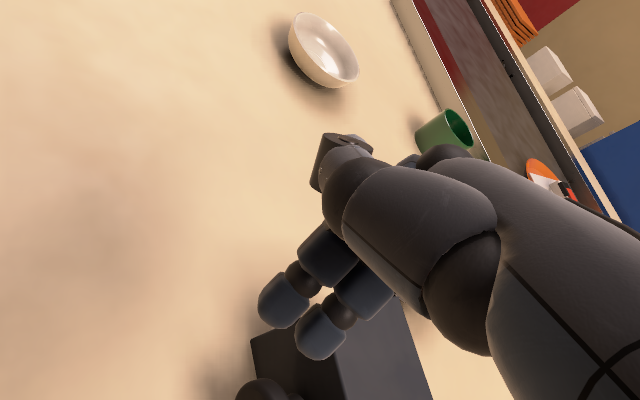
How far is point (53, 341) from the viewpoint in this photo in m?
0.201

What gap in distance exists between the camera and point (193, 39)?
37.2cm

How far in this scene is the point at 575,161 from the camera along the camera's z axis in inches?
41.85

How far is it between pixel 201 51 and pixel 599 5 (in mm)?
2491

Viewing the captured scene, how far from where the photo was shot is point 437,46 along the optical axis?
0.729 metres

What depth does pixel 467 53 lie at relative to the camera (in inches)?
38.60

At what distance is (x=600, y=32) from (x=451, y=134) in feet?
7.058

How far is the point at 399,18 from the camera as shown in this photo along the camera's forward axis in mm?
780

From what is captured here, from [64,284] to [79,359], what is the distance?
0.041 m

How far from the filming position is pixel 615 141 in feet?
4.457

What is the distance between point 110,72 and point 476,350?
1.037 ft

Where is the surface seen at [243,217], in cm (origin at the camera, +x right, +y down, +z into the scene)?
(-6.1, 1.4, 31.4)

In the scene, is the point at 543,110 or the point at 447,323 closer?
the point at 447,323

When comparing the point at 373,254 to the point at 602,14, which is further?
the point at 602,14

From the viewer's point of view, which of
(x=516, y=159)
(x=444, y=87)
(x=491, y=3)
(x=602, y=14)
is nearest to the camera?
(x=444, y=87)

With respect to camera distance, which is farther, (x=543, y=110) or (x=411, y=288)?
(x=543, y=110)

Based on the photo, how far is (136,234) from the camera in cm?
25.3

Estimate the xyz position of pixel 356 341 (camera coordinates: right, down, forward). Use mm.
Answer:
(20, 79, 222)

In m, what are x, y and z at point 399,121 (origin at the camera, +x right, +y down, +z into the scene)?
(0.115, -0.114, 0.575)

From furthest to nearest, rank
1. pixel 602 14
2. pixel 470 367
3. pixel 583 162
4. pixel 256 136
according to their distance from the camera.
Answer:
pixel 602 14 → pixel 583 162 → pixel 470 367 → pixel 256 136

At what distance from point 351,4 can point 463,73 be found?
1.125ft

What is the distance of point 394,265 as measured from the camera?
0.260 feet

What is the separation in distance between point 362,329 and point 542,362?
0.186 meters
